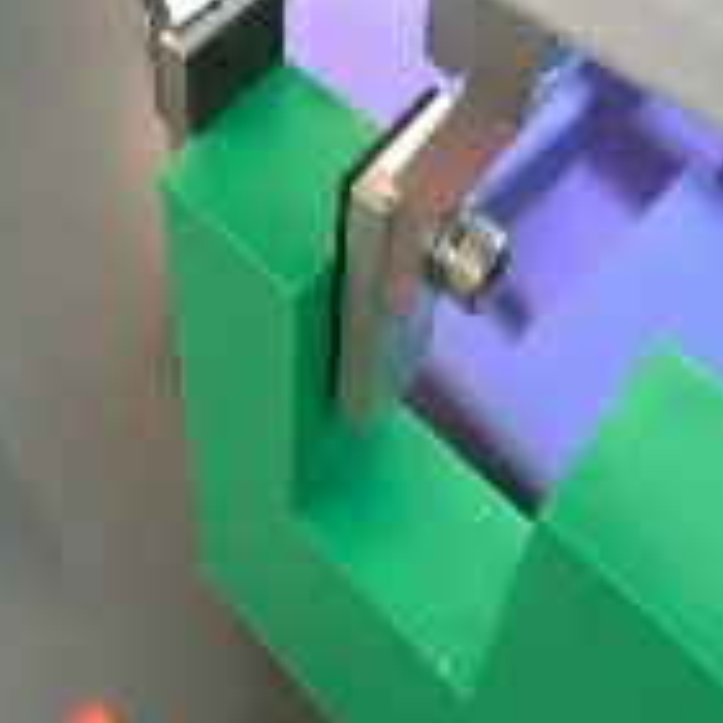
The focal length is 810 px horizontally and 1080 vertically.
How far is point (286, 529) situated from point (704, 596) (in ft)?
0.27

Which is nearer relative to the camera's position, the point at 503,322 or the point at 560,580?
the point at 560,580

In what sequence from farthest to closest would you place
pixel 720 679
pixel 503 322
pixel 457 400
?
pixel 503 322 → pixel 457 400 → pixel 720 679

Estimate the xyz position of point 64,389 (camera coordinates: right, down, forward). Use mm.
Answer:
(-102, 7, 267)

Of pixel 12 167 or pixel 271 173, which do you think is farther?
pixel 12 167

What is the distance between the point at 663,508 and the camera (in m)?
0.11

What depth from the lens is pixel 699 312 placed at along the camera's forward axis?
234 mm

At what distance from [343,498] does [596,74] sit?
20.0cm

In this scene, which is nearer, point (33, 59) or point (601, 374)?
point (601, 374)

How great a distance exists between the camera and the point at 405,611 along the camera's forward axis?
0.492 feet

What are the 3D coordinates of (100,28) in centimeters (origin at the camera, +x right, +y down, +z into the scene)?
(-11.7, -11.2, 36.2)

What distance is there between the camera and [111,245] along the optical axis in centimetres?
30.0

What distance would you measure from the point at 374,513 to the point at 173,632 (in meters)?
0.10

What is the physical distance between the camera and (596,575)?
0.10 m

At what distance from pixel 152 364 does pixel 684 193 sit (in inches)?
6.77

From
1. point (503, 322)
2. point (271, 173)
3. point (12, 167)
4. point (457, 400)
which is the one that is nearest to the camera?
point (271, 173)

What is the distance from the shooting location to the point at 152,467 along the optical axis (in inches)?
10.06

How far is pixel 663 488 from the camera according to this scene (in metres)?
0.11

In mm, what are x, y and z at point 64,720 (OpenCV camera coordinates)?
(-84, 76, 213)

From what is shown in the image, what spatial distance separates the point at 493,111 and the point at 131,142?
9.55 inches

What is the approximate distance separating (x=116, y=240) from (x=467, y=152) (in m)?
0.21

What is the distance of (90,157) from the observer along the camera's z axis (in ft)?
1.06

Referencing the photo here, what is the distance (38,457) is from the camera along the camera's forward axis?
0.832 ft
